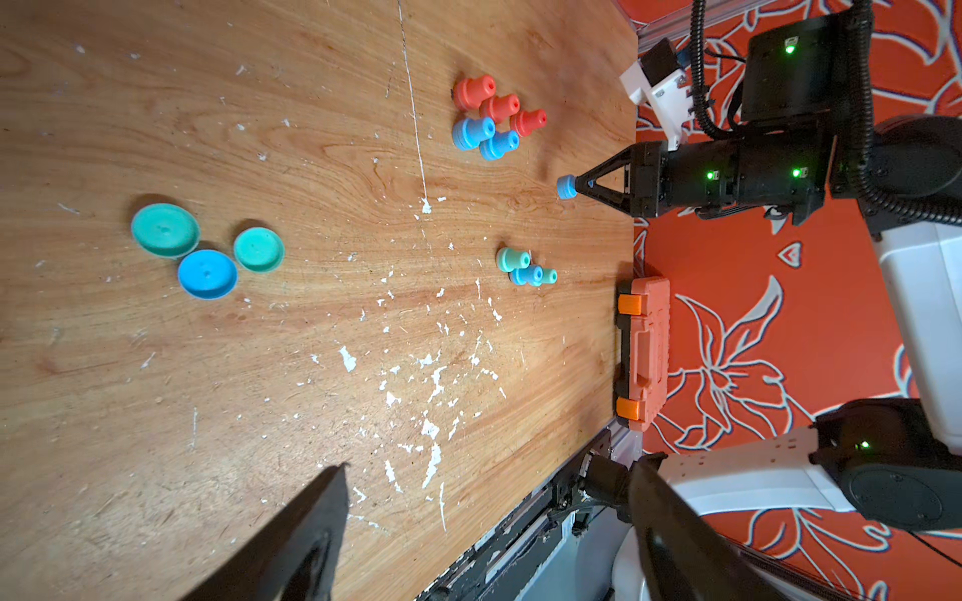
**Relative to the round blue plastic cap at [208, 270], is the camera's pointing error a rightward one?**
yes

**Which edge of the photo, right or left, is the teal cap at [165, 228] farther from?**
right

